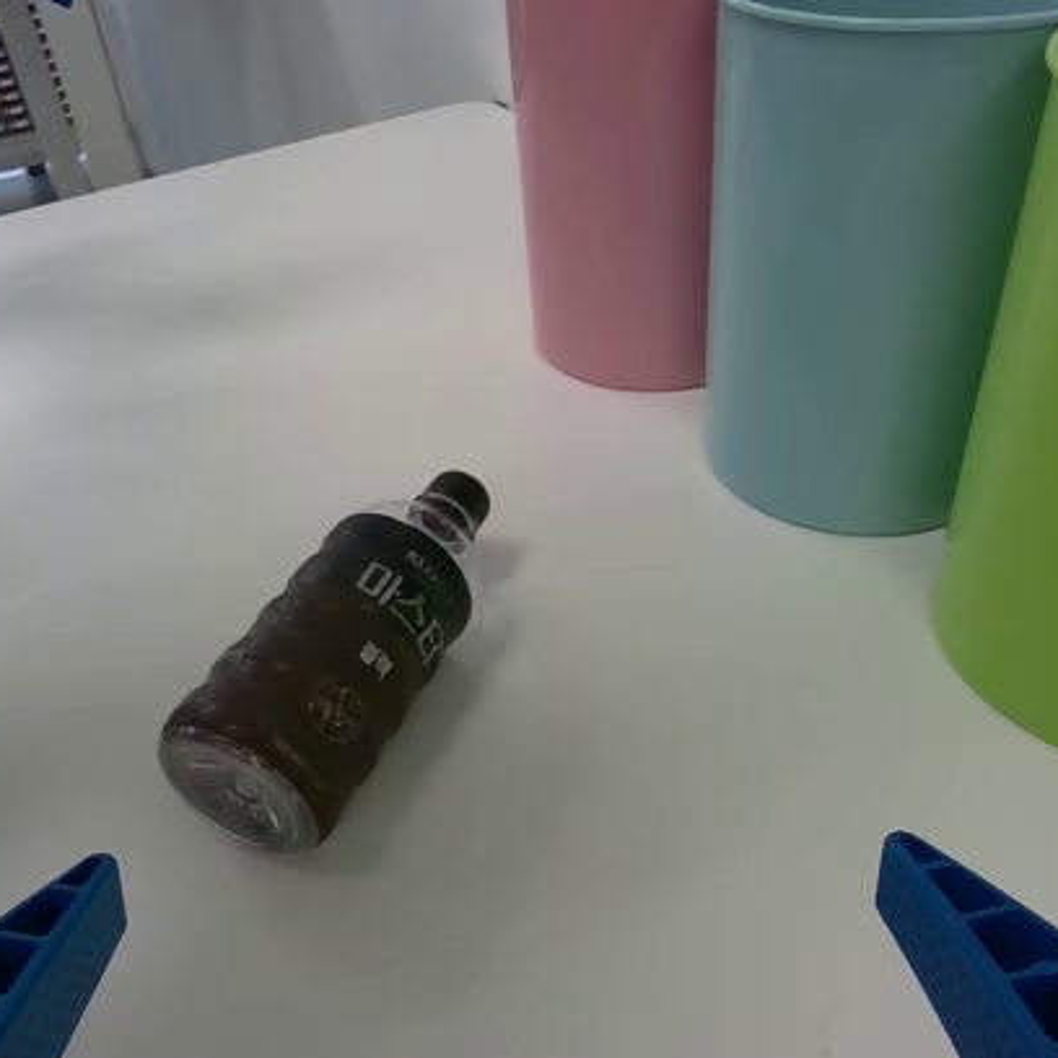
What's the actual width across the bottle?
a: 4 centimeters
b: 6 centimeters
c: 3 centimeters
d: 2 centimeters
b
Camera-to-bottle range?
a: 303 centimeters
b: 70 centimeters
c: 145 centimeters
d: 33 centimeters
d
